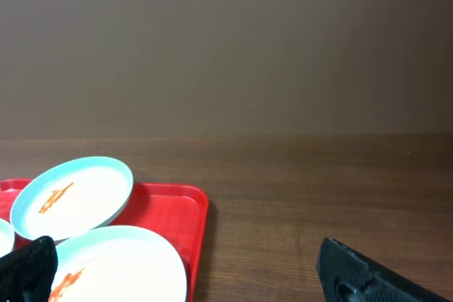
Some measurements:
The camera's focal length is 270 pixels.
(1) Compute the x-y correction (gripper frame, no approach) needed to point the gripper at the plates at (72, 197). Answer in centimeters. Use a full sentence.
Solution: The sideways and vertical offset from the gripper's axis to the plates at (72, 197) is 18.6 cm to the left and 17.9 cm down.
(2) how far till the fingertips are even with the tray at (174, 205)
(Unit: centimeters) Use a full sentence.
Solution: Counting only the direction the gripper points, the tray at (174, 205) is ahead of the jaw tips by 26.8 cm.
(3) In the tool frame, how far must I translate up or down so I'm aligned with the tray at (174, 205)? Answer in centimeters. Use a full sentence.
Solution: The TCP, moving up or down in the end effector's frame to center on the tray at (174, 205), needs to go 17.7 cm down.
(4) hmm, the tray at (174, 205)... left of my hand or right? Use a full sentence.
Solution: To reach the tray at (174, 205), the hand has to go left.
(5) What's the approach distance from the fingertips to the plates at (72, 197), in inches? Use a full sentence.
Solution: Counting only the direction the gripper points, the plates at (72, 197) is ahead of the jaw tips by 11.5 in.
